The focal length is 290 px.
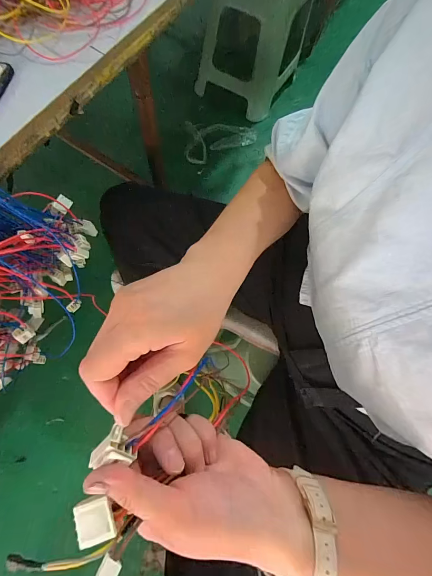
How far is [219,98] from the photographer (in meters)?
1.22

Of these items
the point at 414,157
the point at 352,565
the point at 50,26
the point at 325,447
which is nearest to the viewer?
the point at 414,157

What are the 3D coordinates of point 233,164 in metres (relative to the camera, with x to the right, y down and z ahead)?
(0.062, -0.538, 1.200)

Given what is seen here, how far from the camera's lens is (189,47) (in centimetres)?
96.1

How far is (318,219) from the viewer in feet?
0.97

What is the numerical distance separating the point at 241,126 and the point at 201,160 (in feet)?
0.76

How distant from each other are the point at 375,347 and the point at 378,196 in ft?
0.40

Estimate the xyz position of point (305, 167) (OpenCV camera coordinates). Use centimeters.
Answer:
(9.1, -13.1, 31.0)

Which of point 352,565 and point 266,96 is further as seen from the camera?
point 266,96

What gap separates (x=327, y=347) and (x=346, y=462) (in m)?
0.24

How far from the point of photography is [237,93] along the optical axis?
116.4 centimetres

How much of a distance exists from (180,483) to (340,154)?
0.881 feet

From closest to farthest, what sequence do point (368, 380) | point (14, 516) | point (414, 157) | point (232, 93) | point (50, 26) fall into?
point (414, 157), point (368, 380), point (50, 26), point (14, 516), point (232, 93)

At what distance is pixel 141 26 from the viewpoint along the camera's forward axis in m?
0.34

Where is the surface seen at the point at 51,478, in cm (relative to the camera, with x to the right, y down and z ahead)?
(-49.0, 54.3, 88.8)

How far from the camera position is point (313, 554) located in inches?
8.44

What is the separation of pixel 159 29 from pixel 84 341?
89.0 cm

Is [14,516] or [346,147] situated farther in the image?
[14,516]

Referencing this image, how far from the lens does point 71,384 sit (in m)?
0.96

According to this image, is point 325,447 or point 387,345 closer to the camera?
point 387,345

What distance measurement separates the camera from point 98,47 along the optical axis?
12.71 inches

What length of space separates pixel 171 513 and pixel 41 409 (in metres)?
0.93

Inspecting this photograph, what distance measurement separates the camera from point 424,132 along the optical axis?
0.673ft
